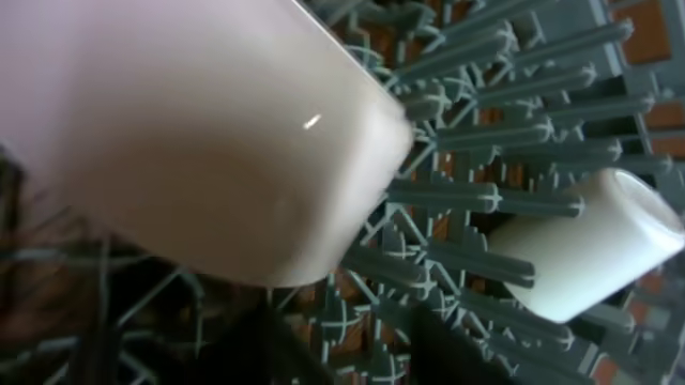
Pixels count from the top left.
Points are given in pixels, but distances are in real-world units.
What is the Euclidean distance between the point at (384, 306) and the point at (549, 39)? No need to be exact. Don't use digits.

two hundred fifty-eight millimetres

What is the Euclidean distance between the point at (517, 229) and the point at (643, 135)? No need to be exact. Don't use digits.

one hundred sixty-two millimetres

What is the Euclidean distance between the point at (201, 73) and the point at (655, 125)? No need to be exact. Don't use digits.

three hundred forty-nine millimetres

